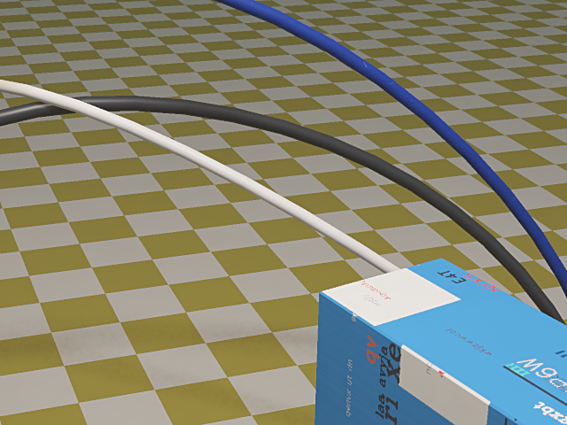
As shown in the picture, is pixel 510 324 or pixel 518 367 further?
pixel 510 324

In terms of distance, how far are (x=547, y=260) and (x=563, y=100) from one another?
2.727ft

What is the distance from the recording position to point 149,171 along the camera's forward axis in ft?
3.726

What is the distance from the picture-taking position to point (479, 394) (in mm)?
380

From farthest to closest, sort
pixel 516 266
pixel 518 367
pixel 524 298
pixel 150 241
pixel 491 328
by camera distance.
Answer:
pixel 150 241
pixel 524 298
pixel 516 266
pixel 491 328
pixel 518 367

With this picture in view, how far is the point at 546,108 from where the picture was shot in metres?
1.362

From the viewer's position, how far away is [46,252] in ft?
3.117

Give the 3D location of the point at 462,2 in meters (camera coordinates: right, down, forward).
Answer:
(0.300, -0.354, 1.927)

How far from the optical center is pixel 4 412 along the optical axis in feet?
2.372

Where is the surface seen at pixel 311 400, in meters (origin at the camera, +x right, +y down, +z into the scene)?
(0.018, 0.122, 0.743)

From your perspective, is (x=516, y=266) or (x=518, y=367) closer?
(x=518, y=367)

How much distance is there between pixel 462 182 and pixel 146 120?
37.5 cm

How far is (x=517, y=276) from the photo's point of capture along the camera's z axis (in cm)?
64.9

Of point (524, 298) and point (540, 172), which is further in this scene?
point (540, 172)

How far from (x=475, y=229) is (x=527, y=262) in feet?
1.063

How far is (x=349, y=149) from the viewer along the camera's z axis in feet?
2.024

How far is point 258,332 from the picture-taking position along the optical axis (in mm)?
828

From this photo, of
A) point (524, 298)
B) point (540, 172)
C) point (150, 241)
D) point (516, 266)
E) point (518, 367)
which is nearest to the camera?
point (518, 367)

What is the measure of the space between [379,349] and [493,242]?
0.787 feet

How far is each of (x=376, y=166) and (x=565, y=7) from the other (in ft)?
4.536

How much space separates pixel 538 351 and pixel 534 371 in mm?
15

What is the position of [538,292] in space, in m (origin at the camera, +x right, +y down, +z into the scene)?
(0.144, 0.045, 0.649)

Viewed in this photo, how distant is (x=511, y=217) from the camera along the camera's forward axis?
1041mm
